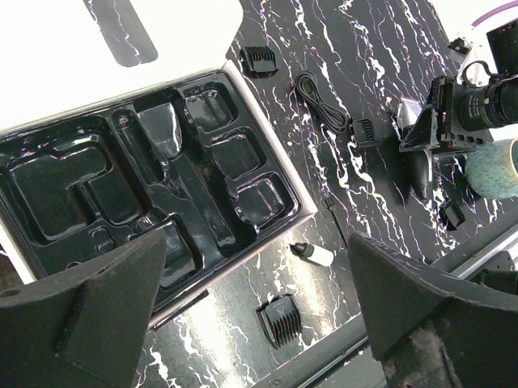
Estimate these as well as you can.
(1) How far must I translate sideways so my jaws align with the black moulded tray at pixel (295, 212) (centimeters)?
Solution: right: 4.2
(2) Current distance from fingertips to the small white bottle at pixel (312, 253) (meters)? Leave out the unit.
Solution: 0.270
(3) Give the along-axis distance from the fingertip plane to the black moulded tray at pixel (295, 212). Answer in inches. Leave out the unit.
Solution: 5.5
